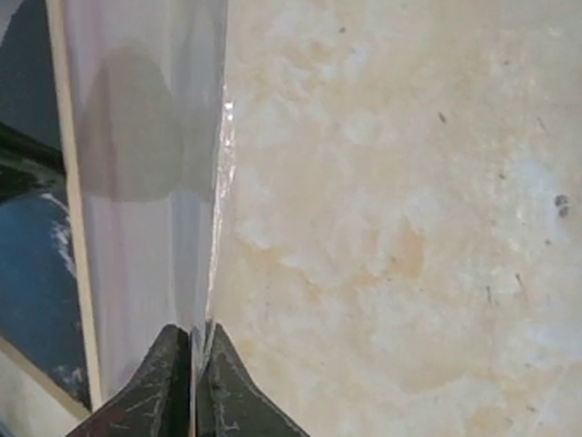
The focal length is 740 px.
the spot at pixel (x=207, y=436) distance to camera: 90mm
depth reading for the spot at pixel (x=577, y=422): 216mm
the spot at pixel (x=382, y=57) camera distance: 240mm
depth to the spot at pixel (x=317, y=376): 297mm
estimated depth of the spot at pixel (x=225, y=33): 296mm
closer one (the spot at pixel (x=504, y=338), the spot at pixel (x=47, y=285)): the spot at pixel (x=504, y=338)
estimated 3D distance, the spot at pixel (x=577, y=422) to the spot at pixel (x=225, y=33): 187mm
